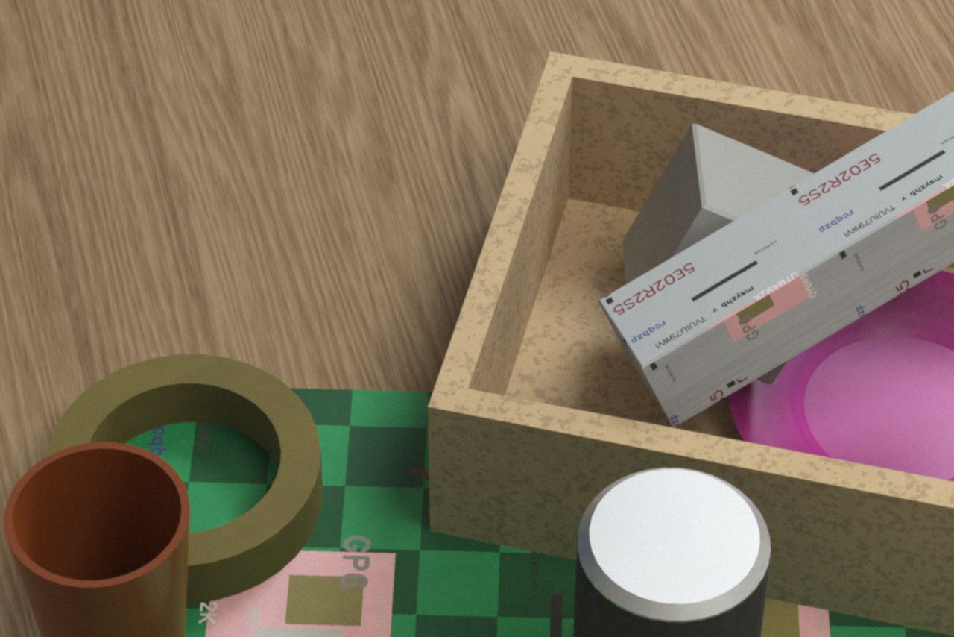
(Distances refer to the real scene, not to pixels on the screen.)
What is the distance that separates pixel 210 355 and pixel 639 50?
27.7cm

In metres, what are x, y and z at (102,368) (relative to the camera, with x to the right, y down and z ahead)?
(-0.154, 0.021, 1.251)

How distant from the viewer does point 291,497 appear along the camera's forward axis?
1.171 meters

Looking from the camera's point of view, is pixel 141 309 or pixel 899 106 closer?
pixel 141 309

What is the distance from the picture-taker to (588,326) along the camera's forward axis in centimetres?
125.9

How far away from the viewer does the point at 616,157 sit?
128.3 cm

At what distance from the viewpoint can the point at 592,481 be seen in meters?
1.143

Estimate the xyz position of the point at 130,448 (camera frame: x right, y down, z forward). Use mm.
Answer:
(-124, 46, 1084)

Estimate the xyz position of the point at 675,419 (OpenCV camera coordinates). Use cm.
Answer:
(7.5, 3.8, 114.7)

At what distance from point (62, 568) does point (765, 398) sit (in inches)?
11.54

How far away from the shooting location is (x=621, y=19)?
1393 millimetres

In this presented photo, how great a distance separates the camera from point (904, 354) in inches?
48.95

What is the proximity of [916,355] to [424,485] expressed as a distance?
0.210m

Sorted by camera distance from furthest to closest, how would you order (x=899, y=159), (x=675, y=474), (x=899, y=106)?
(x=899, y=106) > (x=899, y=159) > (x=675, y=474)

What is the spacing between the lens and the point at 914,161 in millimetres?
1140

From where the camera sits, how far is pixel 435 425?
3.747 ft

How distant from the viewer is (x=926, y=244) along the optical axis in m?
1.139

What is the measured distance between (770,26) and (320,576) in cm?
37.2

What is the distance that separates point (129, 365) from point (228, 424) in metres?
0.056

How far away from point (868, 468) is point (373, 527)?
20.1 centimetres

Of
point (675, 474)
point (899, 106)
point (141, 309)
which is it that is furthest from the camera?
point (899, 106)

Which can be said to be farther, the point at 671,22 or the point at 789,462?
the point at 671,22
